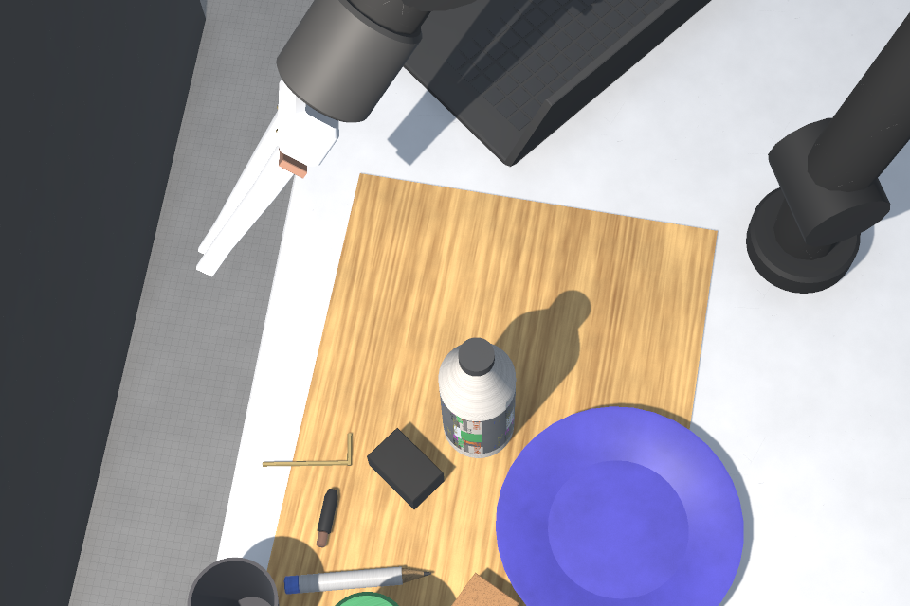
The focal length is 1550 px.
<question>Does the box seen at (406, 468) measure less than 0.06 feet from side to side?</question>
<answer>no</answer>
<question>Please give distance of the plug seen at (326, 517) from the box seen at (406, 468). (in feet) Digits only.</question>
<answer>0.3</answer>
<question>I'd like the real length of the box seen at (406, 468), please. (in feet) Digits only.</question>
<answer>0.2</answer>
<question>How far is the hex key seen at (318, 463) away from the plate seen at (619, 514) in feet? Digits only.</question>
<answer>0.9</answer>
